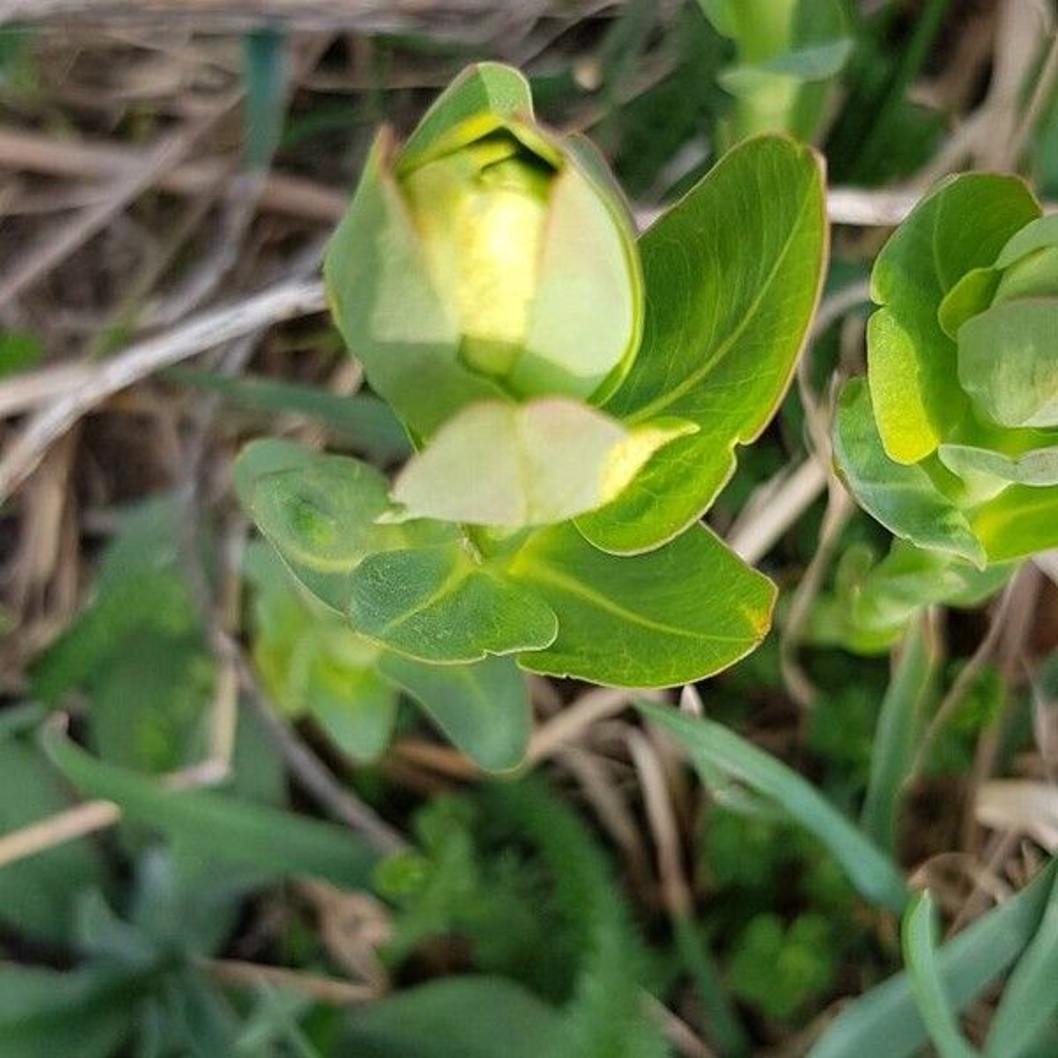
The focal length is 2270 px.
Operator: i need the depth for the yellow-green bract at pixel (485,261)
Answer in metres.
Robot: The distance from the camera to the yellow-green bract at pixel (485,261) is 0.163 m.
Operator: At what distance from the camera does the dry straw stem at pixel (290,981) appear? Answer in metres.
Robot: The dry straw stem at pixel (290,981) is at a depth of 0.283 m.
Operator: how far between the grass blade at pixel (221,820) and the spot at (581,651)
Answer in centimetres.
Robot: A straight line from the grass blade at pixel (221,820) to the spot at (581,651) would be 8.1 cm long.
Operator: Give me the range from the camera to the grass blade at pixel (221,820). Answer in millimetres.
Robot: The grass blade at pixel (221,820) lies at roughly 269 mm from the camera.
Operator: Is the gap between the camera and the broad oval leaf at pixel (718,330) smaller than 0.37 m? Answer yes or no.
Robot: yes
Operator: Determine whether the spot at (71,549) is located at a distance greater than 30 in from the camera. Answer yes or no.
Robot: no
